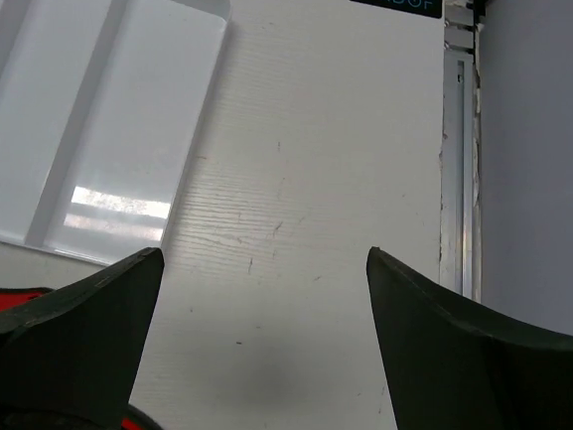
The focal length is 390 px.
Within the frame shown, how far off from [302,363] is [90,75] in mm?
328

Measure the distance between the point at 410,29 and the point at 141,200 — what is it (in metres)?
0.337

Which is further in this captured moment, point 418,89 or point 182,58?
point 418,89

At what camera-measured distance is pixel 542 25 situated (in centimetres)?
38.2

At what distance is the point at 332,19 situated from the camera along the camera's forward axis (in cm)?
41.0

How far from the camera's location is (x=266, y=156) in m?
0.376

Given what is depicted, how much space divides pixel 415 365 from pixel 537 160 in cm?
35.3

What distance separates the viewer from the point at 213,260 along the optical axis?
35.3cm

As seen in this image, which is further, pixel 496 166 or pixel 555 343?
pixel 496 166

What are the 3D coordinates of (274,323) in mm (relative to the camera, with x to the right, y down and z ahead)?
(-11, 99, 355)

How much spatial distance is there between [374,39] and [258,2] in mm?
128

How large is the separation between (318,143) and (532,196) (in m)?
0.211

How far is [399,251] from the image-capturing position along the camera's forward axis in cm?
38.6

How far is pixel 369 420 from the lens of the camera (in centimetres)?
35.7

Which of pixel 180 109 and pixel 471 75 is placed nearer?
pixel 180 109

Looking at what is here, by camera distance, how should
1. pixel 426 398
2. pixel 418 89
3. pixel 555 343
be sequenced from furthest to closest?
pixel 418 89 → pixel 426 398 → pixel 555 343

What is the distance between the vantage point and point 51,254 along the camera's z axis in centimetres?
33.0

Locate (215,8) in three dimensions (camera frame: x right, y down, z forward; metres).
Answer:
(-0.069, -0.202, 0.377)

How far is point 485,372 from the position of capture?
66 mm

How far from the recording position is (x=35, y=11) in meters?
0.353

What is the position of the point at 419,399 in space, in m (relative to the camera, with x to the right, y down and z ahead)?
(0.033, 0.046, 0.097)

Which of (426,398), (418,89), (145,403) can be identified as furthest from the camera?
(418,89)

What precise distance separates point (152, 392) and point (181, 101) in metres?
0.263
